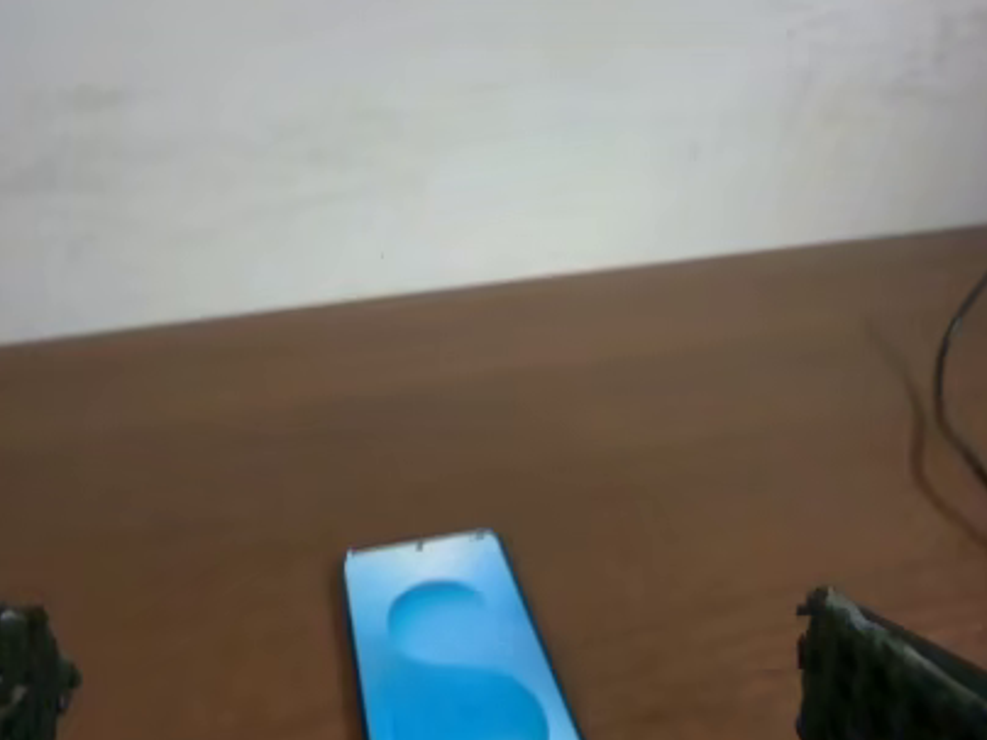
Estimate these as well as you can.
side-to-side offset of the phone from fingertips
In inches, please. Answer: right: 0.5in
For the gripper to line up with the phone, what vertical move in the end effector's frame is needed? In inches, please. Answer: down: 6.7in
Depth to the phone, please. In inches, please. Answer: about 11.2in
